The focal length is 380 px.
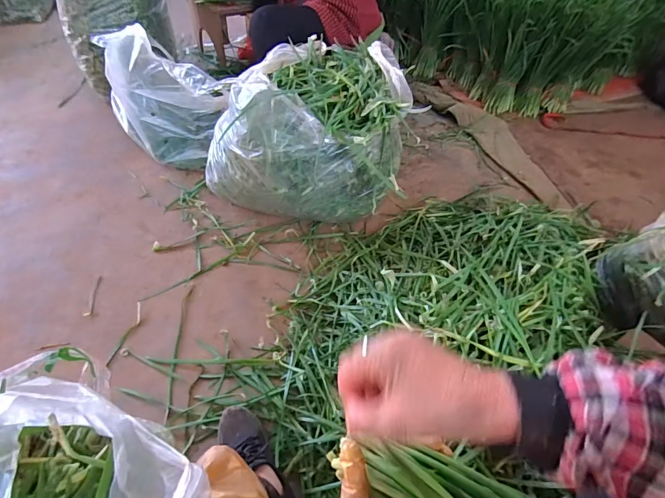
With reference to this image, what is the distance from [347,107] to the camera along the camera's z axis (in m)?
0.869

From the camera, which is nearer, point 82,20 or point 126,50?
point 126,50

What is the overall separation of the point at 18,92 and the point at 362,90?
156.1 centimetres

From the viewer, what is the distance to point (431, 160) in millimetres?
1381

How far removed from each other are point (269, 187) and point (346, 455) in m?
0.754

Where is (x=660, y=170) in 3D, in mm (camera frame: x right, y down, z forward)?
(1208, -292, 1431)

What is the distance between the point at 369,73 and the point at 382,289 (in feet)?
1.679

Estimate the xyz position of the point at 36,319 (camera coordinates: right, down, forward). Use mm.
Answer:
(-694, 167, 874)

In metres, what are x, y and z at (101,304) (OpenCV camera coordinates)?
(-0.566, 0.137, 0.917)

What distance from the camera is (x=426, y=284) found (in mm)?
830

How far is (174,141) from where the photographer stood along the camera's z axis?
1.238 metres

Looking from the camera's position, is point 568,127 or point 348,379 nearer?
point 348,379

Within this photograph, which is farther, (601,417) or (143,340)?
(143,340)

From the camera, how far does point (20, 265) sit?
3.137 ft

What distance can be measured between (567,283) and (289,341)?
1.973ft

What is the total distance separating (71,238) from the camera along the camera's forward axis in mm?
1032

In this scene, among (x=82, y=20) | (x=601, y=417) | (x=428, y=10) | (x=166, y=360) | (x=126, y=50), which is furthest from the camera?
(x=428, y=10)

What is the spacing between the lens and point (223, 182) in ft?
3.449

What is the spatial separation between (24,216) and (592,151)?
76.78 inches

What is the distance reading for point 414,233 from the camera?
41.61 inches

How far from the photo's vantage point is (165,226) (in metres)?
1.082

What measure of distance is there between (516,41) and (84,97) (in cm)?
170.8

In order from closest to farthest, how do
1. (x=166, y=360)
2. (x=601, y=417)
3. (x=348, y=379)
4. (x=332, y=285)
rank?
1. (x=601, y=417)
2. (x=348, y=379)
3. (x=166, y=360)
4. (x=332, y=285)
